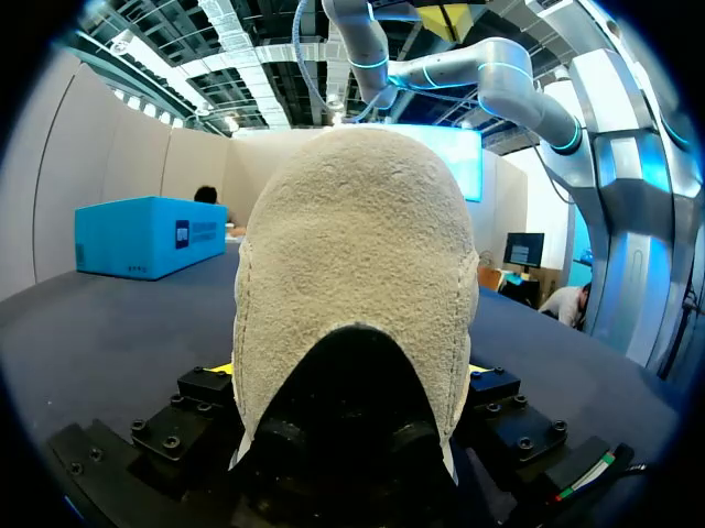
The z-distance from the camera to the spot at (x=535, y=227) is 2328 millimeters.
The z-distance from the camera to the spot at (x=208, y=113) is 3603 millimeters.
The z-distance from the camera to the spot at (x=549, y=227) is 2136 millimeters.
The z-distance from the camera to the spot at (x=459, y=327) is 54 millimeters.
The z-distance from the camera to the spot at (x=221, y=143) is 2049 millimeters.
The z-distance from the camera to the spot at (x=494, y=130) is 3127 millimeters.
